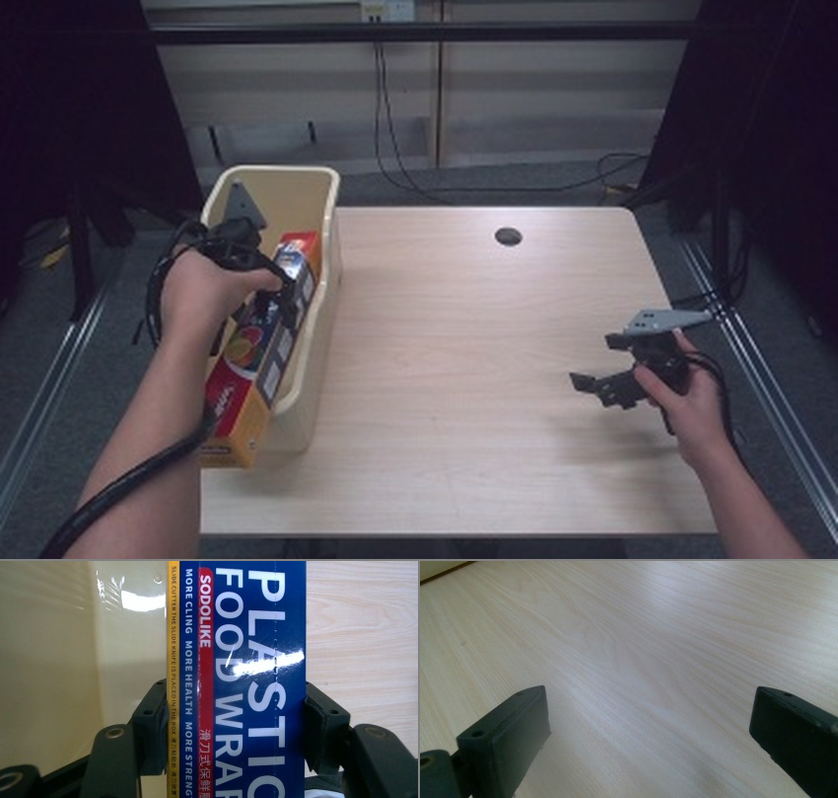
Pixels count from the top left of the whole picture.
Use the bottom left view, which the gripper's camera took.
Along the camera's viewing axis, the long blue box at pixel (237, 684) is 81 mm out.
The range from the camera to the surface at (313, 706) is 79 mm.
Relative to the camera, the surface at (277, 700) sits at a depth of 83 mm.
